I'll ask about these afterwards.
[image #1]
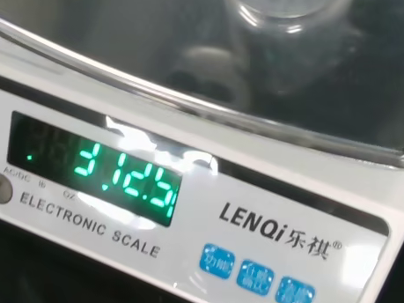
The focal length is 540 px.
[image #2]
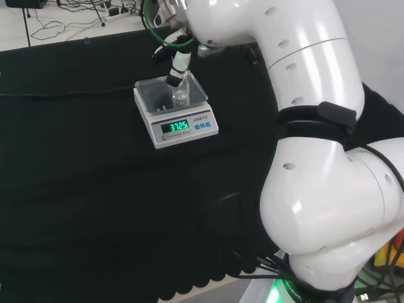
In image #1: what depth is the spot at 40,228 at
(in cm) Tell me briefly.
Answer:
Around 23.8 cm.
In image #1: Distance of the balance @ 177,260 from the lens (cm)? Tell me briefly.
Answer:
The balance @ 177,260 sits about 22.1 cm away.
